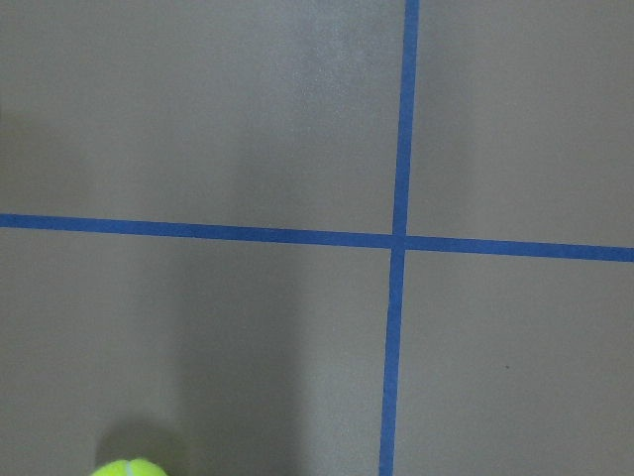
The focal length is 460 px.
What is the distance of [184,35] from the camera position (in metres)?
0.339

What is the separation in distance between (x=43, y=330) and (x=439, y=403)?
0.970 feet

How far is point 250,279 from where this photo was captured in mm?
334

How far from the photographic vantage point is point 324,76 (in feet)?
1.096

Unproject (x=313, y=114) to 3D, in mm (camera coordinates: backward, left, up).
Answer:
(-334, 3, 89)

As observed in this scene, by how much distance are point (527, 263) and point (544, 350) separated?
63 mm

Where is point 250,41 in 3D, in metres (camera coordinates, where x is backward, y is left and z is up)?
(-0.337, 0.049, 0.144)

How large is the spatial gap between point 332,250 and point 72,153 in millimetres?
207

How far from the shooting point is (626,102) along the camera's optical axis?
325 mm

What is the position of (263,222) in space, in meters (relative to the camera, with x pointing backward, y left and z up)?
(-0.335, 0.040, 0.010)

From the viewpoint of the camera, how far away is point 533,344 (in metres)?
0.325

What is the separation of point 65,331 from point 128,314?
0.160 feet

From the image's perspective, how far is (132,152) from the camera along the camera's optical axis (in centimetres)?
33.9

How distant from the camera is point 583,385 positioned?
0.323 meters

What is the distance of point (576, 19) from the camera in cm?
32.7

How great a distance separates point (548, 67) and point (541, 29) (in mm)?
28

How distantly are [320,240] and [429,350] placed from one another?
111 mm

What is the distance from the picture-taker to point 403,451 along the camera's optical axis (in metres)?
0.327
